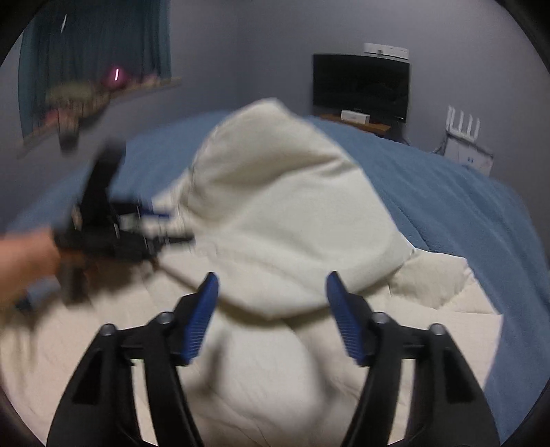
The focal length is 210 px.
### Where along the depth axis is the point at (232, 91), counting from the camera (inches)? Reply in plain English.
From the viewpoint of this photo, the point at (232, 91) is 73.1 inches away.

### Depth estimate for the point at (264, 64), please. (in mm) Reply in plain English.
Looking through the camera, the point at (264, 64) is about 1563 millimeters away.

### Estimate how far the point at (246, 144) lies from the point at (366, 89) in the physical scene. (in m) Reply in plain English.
The distance of the point at (366, 89) from the point at (246, 144) is about 1.344 meters.

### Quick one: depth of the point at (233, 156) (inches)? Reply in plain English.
The point at (233, 156) appears at a camera distance of 9.0 inches.

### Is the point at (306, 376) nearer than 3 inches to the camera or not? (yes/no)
no

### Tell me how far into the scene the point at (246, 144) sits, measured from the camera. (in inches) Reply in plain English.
The point at (246, 144) is at a depth of 8.8 inches.

